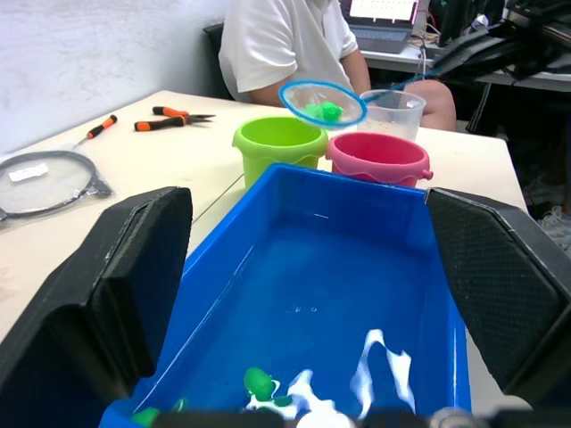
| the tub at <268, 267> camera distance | 0.34 meters |
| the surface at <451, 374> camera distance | 0.19 meters |
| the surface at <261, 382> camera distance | 0.23 meters |
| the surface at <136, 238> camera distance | 0.06 meters |
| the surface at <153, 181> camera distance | 0.49 meters |
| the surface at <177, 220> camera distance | 0.08 meters |
